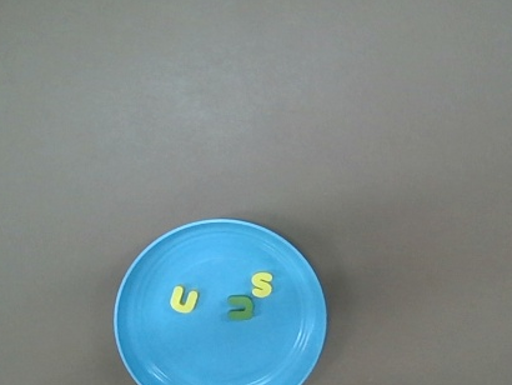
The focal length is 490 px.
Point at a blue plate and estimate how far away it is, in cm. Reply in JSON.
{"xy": [227, 354], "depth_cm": 47.8}
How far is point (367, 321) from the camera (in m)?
0.495
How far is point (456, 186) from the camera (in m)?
0.482
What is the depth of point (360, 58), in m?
0.454
